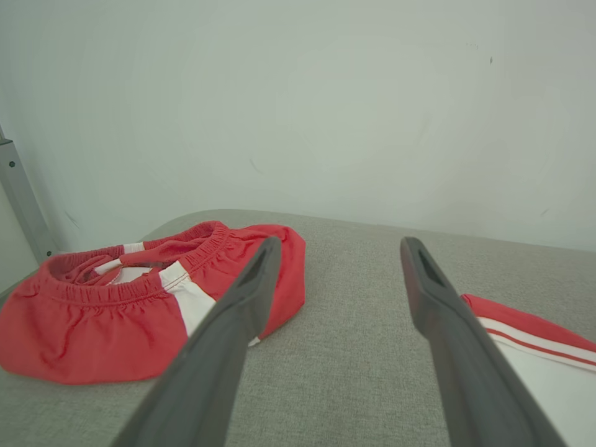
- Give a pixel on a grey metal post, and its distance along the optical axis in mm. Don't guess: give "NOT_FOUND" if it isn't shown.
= 18,192, 629 mm
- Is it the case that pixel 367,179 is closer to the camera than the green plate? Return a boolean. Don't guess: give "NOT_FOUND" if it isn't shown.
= NOT_FOUND
